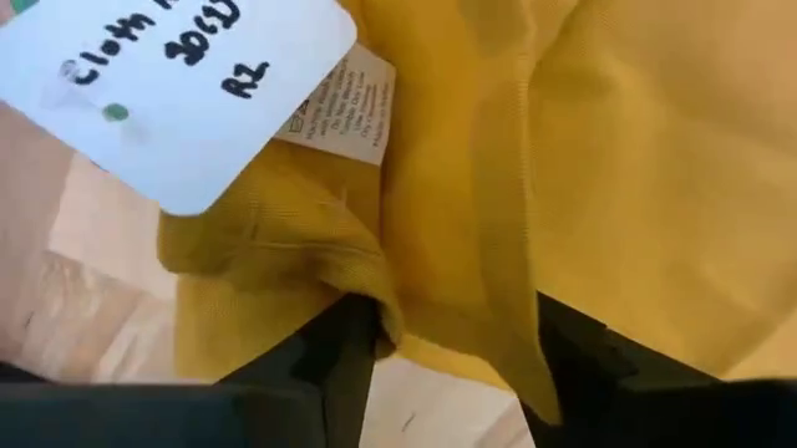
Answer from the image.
> Please indicate whether the robot's gripper is to the left or right of the napkin located at <598, 162> in the image.
1) right
2) left
2
> If the white tag located at <187, 86> moves to the left, does it get farther from the gripper?
1) Yes
2) No
1
> What depth direction, closer to the camera or farther from it, takes the white tag located at <187, 86> to the napkin located at <598, 162>?
1) farther
2) closer
1
